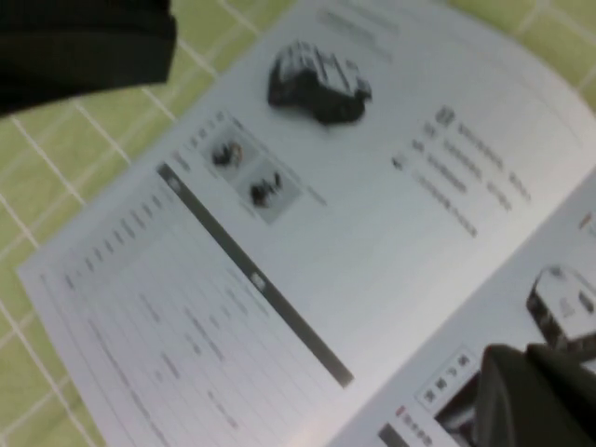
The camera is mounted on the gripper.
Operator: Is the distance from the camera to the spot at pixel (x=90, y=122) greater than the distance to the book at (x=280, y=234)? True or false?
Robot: True.
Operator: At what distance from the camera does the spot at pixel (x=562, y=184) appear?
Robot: Approx. 29 cm.
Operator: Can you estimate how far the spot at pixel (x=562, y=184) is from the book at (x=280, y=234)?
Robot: Approx. 15 cm.
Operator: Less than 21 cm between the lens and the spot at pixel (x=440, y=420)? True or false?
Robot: False.
